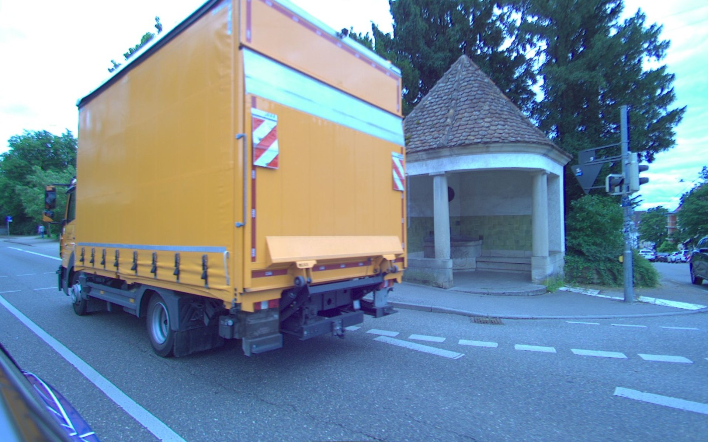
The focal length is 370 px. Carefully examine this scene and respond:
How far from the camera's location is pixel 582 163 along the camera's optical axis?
1087 cm

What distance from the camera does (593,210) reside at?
34.3 ft

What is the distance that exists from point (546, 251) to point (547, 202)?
3.76 feet

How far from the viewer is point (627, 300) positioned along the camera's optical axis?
7975mm

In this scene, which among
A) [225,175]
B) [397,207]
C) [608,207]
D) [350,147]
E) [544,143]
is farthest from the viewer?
[608,207]

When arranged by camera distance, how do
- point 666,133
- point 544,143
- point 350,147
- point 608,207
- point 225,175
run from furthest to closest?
point 666,133 > point 608,207 > point 544,143 > point 225,175 > point 350,147

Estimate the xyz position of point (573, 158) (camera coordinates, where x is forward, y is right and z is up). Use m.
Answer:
(10.53, 6.43, 1.72)

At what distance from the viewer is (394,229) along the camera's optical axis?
3351 millimetres

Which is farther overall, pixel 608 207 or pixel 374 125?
pixel 608 207

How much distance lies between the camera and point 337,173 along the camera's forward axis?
108 inches

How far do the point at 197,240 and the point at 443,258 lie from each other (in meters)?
2.45

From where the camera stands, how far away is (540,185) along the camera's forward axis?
8.81 metres

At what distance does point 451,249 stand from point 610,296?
21.3 ft

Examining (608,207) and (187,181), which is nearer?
(187,181)

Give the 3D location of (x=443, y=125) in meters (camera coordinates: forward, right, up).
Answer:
(4.21, 1.08, 1.05)

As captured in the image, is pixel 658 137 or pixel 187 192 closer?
pixel 187 192

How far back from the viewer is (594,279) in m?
9.86

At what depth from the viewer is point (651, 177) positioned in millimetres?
7562

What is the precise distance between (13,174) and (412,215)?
7864cm

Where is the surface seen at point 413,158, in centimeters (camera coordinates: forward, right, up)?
(366, 65, 59)

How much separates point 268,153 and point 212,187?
0.89m

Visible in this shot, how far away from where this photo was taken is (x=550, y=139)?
27.8ft

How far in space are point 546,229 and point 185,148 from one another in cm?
818
